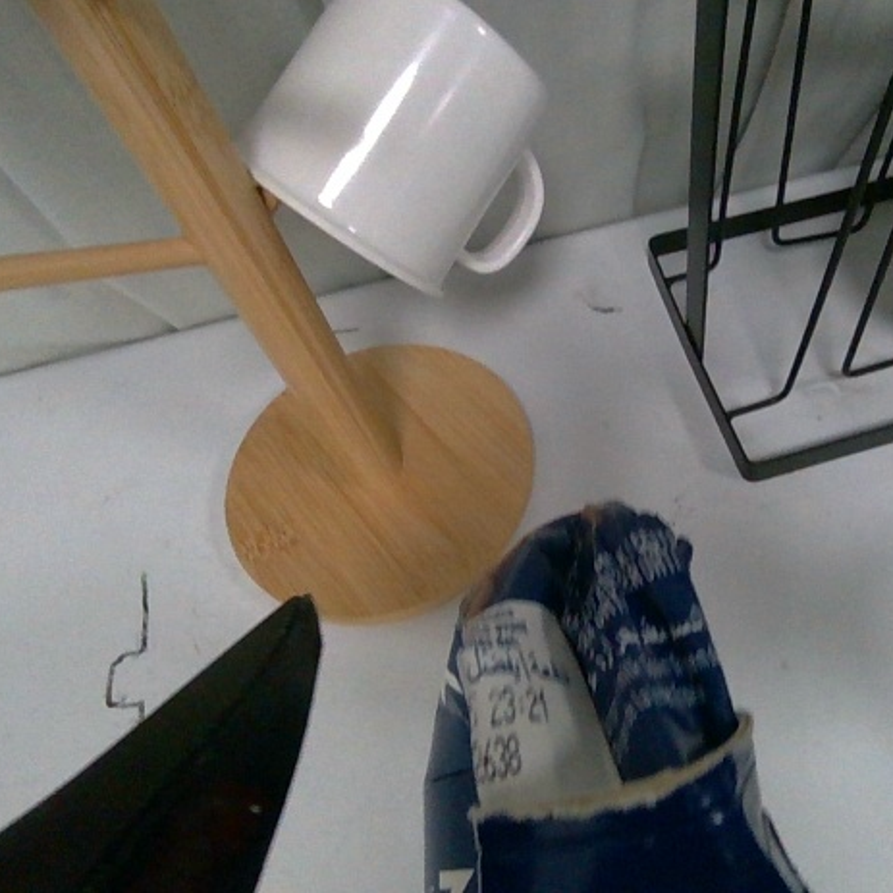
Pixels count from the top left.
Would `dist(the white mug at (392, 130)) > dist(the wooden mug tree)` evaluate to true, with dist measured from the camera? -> No.
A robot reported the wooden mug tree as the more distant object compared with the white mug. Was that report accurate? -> Yes.
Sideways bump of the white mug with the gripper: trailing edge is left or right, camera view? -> Right.
